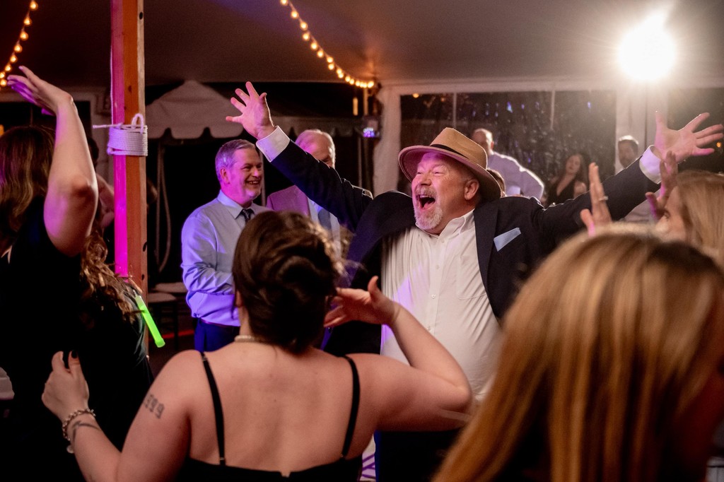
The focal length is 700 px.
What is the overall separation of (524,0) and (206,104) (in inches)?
150

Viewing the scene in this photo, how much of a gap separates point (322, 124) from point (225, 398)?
658cm

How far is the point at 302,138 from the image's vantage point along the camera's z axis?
427 centimetres

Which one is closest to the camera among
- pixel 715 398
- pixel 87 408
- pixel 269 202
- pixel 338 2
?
pixel 715 398

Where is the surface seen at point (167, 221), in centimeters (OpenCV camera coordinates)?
(-259, -26, 930)

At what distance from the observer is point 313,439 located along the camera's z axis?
140cm

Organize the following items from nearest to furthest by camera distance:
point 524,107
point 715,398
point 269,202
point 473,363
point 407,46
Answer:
point 715,398 < point 473,363 < point 269,202 < point 407,46 < point 524,107

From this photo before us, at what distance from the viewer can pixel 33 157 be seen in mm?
1805

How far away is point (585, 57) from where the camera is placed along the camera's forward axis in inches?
269

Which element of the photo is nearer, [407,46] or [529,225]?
[529,225]

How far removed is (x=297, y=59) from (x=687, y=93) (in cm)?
416

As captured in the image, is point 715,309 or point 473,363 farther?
point 473,363

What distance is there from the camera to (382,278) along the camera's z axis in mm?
2902

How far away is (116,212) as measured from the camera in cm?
273

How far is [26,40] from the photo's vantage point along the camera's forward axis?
257 inches

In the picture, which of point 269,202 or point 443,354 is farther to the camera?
point 269,202

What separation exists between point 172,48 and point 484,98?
3.49 metres

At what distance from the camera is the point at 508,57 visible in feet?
22.6

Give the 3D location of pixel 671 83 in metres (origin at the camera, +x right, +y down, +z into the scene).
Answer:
(3.26, -1.67, 7.36)

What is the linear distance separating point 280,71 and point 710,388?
24.7 feet

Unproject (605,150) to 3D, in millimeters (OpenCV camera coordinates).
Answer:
(2704, -1001, 7746)

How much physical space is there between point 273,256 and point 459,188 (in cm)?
173

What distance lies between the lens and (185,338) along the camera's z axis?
284 inches
